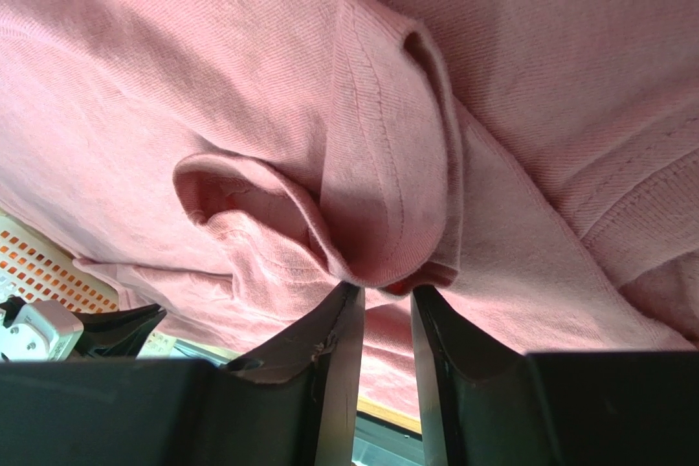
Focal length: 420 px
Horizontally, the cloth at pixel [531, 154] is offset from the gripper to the right.
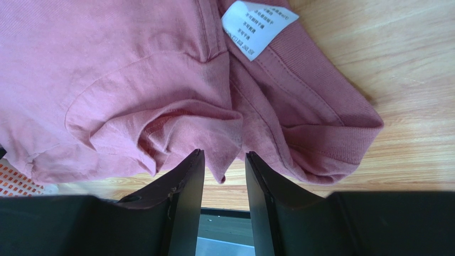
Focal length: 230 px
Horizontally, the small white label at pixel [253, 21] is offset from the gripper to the right.
